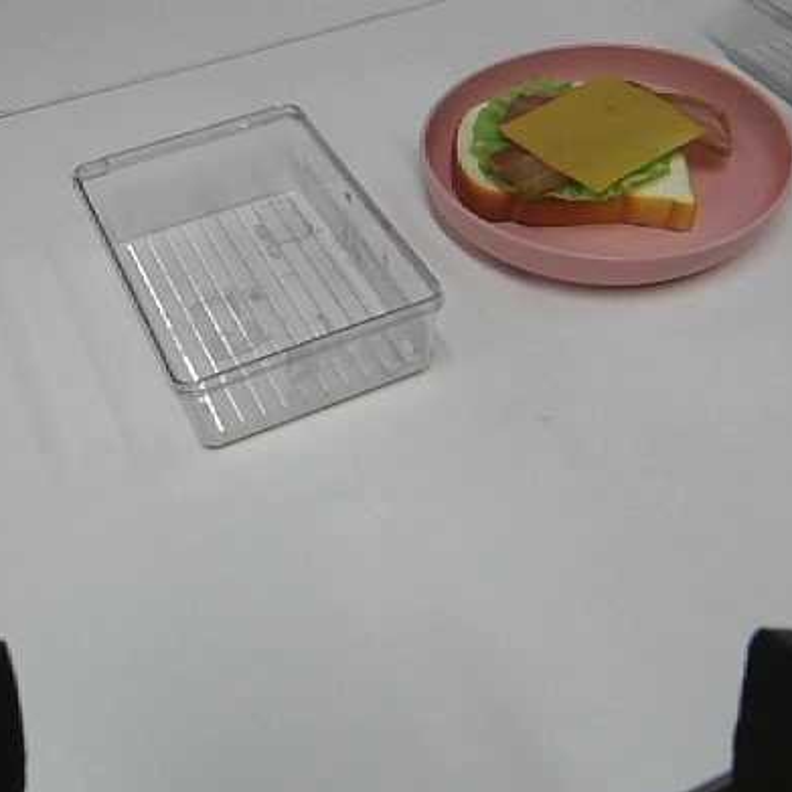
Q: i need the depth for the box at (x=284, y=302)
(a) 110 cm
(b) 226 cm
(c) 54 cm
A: c
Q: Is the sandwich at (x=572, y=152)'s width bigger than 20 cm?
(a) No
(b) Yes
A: a
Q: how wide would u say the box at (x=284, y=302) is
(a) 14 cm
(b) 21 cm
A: a
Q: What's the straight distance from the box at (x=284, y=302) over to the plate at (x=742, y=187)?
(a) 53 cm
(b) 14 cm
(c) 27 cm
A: c
